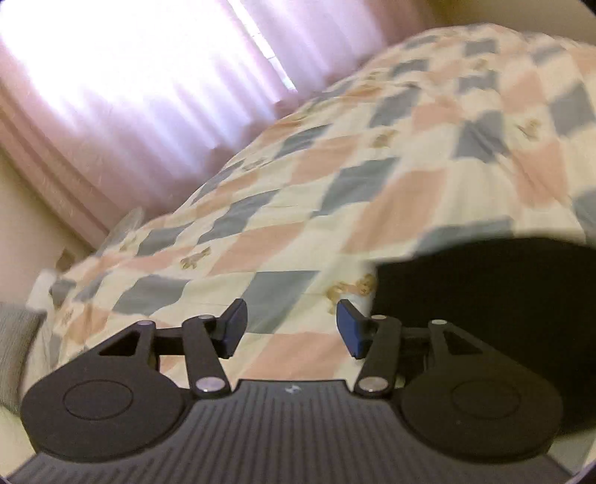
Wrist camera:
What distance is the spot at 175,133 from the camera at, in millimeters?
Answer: Roughly 1255 mm.
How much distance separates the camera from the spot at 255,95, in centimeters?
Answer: 129.5 cm or so.
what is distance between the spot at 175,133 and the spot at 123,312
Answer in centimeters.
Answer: Close to 108.4 cm.
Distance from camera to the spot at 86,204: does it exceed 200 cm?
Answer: no
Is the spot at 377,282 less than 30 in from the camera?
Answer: yes
